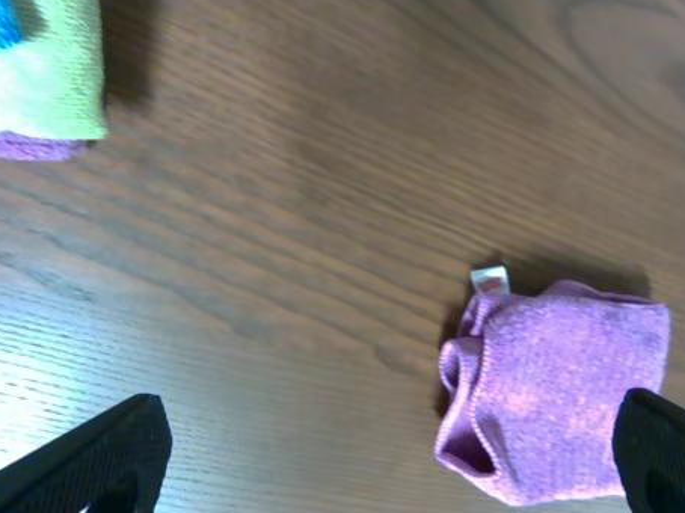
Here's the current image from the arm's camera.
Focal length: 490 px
Query: Would the magenta-pink cloth at <8, 145> mostly fit inside a crop of the image's right half?
Result: no
Query: Were the photo reflected across its vertical midline, where would the magenta-pink cloth at <8, 145> end up, right or left?
Result: right
Query: Suppose a fan blew on the small white tag at <491, 279> from the side that faces the centre of the picture. Which way would it get pushed, right or left?
Result: right
